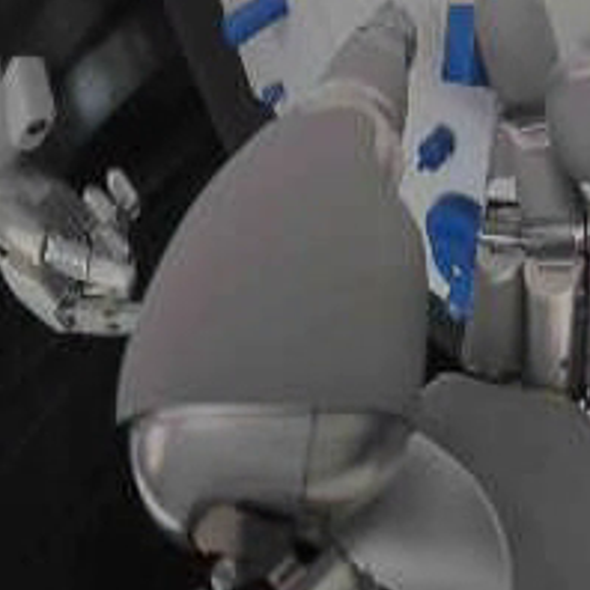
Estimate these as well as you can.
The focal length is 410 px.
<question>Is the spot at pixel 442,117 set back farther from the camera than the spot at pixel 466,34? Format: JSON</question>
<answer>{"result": true}</answer>
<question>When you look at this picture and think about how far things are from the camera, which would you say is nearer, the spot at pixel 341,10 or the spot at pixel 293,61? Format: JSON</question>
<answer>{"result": "spot at pixel 341,10"}</answer>
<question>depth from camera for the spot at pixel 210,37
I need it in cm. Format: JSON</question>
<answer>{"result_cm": 45.0}</answer>
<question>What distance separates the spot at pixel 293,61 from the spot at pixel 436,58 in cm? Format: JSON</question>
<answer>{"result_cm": 12.3}</answer>
